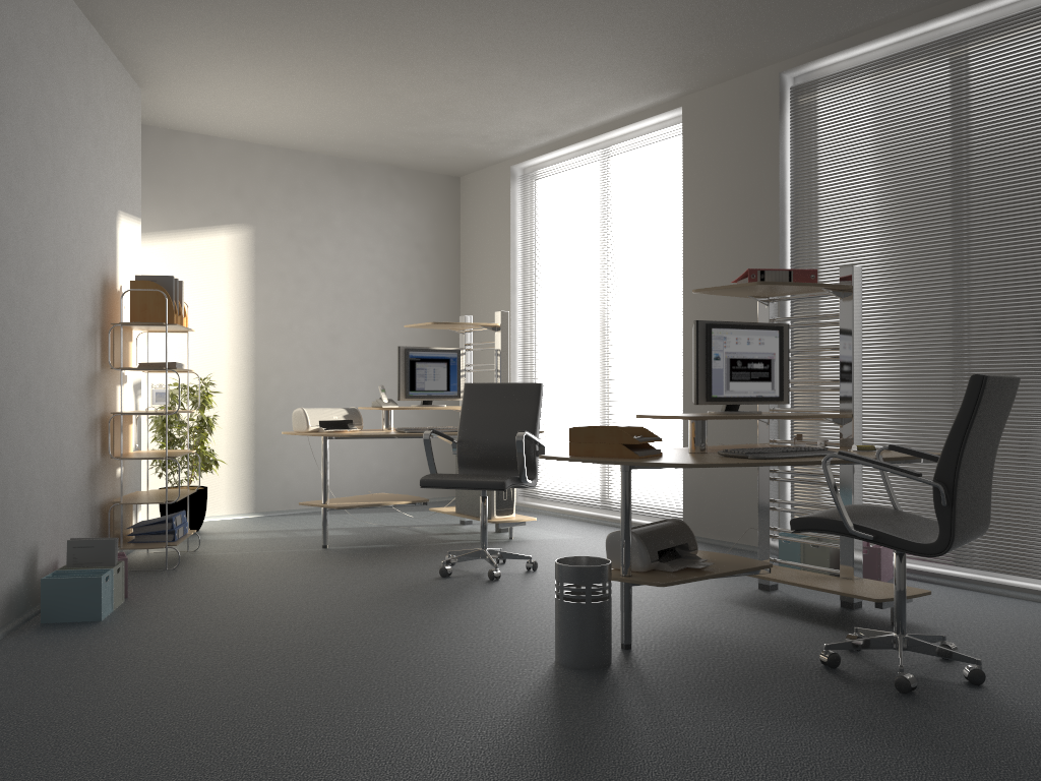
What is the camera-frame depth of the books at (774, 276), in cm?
419.9
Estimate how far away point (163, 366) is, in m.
5.393
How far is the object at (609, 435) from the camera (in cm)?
365.7
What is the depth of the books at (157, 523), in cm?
530.6
